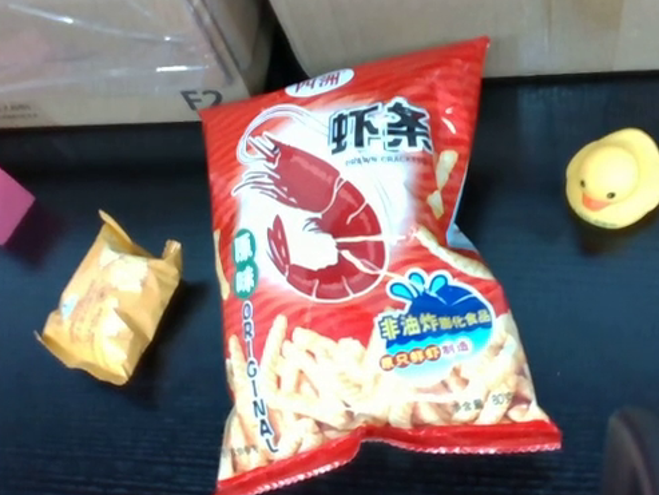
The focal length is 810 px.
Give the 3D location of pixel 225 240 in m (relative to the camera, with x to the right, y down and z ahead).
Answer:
(-0.053, -0.004, 0.410)

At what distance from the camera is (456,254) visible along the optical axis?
36.6cm

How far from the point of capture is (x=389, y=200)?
14.56 inches

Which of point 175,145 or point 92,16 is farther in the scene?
point 175,145

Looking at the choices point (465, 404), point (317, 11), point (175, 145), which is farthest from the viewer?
point (175, 145)

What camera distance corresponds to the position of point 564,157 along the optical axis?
0.447 meters

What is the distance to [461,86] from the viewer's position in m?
0.406

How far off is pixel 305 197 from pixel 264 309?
5.7cm

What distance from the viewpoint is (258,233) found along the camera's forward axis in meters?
0.390

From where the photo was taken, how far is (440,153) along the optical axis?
0.395 metres

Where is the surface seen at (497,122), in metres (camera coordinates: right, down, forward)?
(0.097, -0.072, 0.467)

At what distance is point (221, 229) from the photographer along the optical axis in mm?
414

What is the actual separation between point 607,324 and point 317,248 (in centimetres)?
14.9

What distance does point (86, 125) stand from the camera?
0.534 metres

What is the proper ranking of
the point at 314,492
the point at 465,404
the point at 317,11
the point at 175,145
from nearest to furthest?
the point at 465,404 → the point at 314,492 → the point at 317,11 → the point at 175,145

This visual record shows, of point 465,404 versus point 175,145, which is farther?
point 175,145

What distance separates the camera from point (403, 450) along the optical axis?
39.1 cm

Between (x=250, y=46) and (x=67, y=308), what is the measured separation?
0.598 ft

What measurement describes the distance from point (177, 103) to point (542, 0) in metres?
0.221

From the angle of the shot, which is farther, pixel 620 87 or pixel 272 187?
pixel 620 87

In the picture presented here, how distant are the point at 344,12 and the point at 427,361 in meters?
0.205

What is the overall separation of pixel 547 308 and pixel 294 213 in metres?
0.137

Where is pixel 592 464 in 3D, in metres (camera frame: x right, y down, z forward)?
(0.120, 0.099, 0.370)
